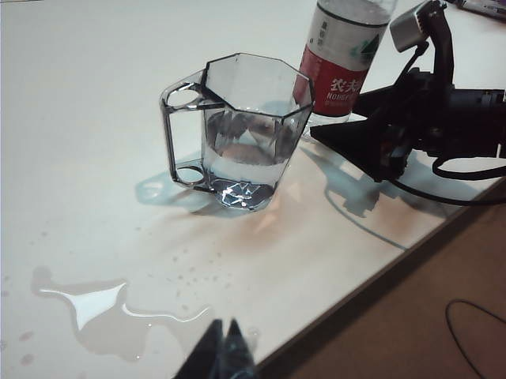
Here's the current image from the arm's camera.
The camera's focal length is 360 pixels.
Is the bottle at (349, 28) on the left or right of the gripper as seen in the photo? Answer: Right, judging by the image.
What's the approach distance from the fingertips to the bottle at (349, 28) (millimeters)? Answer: The bottle at (349, 28) is 267 mm ahead.
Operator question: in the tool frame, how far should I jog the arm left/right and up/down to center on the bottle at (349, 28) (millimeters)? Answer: You'd move 82 mm to the right and 52 mm up.
